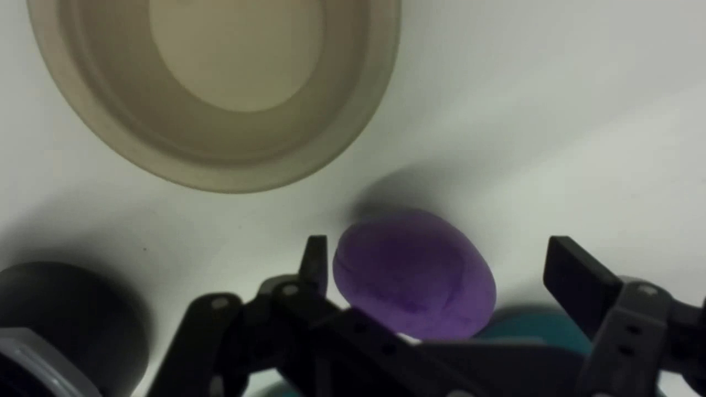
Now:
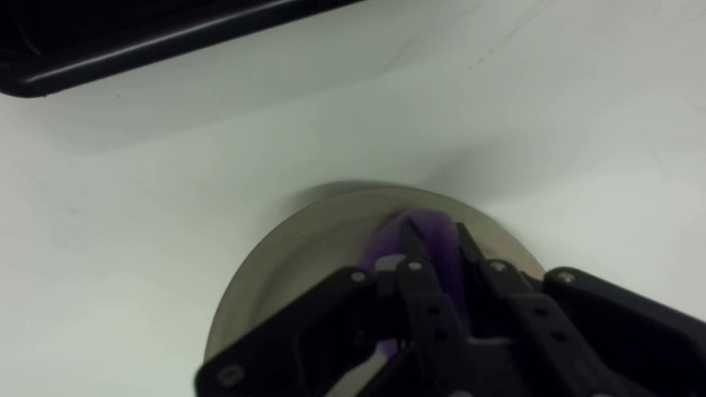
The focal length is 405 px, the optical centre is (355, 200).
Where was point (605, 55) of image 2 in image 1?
out of view
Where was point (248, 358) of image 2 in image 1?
on the gripper
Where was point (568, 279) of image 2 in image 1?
on the gripper
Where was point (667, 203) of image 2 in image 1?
out of view
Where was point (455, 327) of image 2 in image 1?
on the gripper
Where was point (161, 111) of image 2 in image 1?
out of view
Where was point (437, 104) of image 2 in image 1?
out of view
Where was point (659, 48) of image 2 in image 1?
out of view
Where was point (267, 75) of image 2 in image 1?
out of view
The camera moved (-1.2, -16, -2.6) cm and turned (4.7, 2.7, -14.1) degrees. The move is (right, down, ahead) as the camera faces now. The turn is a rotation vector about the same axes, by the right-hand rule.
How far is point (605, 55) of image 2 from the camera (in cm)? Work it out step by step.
Same point in image 1: out of view, so can't triangulate
Depth ≈ 18.6 cm
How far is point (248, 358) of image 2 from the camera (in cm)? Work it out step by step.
Same point in image 1: it moves with the camera, so can't triangulate
Depth ≈ 8.9 cm
